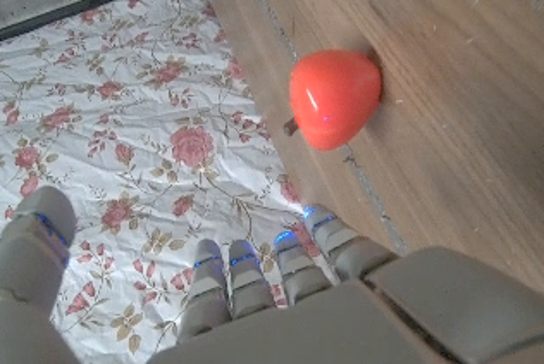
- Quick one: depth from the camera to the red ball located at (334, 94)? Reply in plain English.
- The depth at the red ball located at (334, 94) is 23.7 cm.
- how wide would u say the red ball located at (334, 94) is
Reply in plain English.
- The red ball located at (334, 94) has a width of 5.8 cm.
